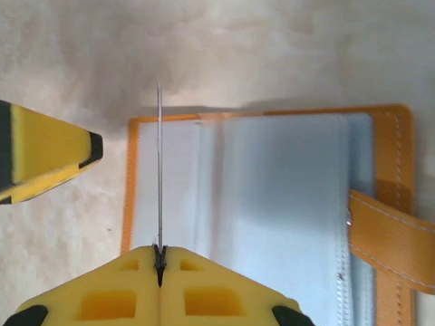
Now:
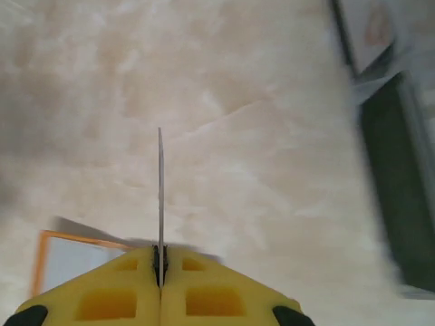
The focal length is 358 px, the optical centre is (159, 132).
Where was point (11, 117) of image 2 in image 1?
[84, 6]
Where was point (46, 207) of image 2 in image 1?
[132, 96]
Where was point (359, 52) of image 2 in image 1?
out of view
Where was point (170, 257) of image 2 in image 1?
on the gripper
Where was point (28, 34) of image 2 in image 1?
out of view
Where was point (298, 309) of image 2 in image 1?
on the gripper
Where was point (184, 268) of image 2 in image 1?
on the gripper
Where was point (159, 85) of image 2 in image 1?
out of view
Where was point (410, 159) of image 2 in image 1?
out of view
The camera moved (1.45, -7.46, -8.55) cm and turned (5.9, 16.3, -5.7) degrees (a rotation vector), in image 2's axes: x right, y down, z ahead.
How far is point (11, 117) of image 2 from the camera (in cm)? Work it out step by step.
In image 1: (84, 6)
Lens distortion: small
Corrected for the turn = (84, 6) rotated by (-5.9, -16.3, 5.7) degrees = (-15, 23)
Disparity in y = 23 - 117 = -94 px
Pixels from centre = 23 - 132 = -109 px
Depth = (focal length * move down - pixels from centre * move ahead) / disparity = (358 * (-7.46) - (-109) * (-8.55)) / (-94) = (-2670.68 - 931.95) / (-94) = -3602.63 / (-94) = 38.3 cm
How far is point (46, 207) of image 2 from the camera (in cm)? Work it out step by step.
In image 1: (132, 96)
Lens distortion: small
Corrected for the turn = (132, 96) rotated by (-5.9, -16.3, 5.7) degrees = (27, 124)
Disparity in y = 124 - 207 = -83 px
Pixels from centre = 124 - 132 = -8 px
Depth = (focal length * move down - pixels from centre * move ahead) / disparity = (358 * (-7.46) - (-8) * (-8.55)) / (-83) = (-2670.68 - 68.4) / (-83) = -2739.08 / (-83) = 33.0 cm
